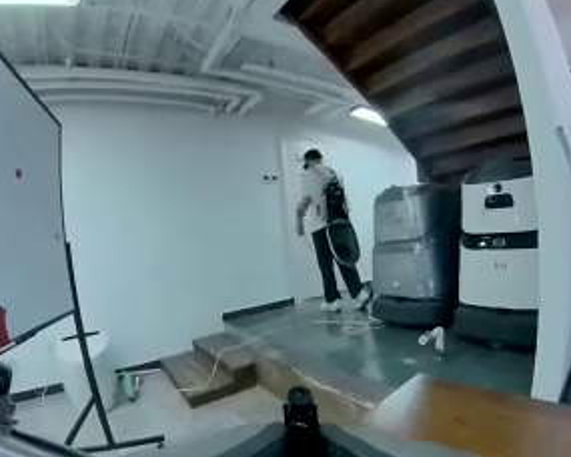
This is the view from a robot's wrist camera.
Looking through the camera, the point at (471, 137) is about 2.32 m away.
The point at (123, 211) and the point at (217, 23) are 1.79 m apart.
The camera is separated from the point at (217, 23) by 2.26 m.
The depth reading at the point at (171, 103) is 2.84 m.
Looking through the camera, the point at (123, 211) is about 2.64 m away.
